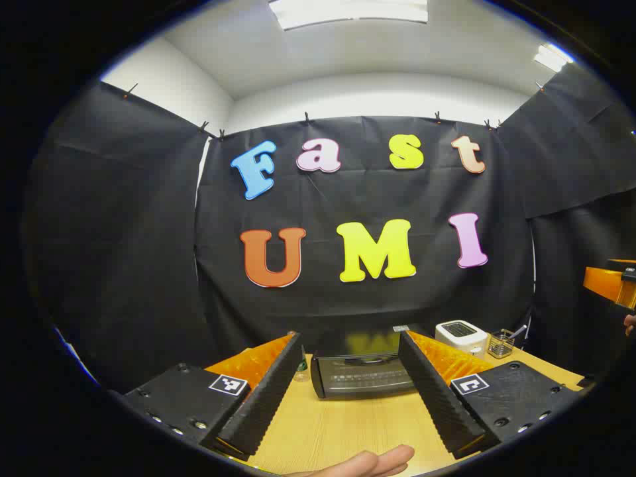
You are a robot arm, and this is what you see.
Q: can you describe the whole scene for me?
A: a two-jawed gripper with black fingers and orange parts is pointed at a light wooden table, with a dark boxy appliance between the jaws and a white device off to the right. black cloth hangs around the walls with big colorful letters spelling "fast umi". a person's hand is also showing at the bottom of the view.
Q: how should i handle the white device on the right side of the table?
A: grip its sides gently and keep it level
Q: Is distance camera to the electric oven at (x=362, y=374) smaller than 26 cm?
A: nope
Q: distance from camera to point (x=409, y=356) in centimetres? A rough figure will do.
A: 10 cm
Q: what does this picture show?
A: it's a fisheye view from a gripper facing a wooden table with a dark appliance on it, in front of a black curtain with colorful letters.
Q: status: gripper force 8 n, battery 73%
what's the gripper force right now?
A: 8 n
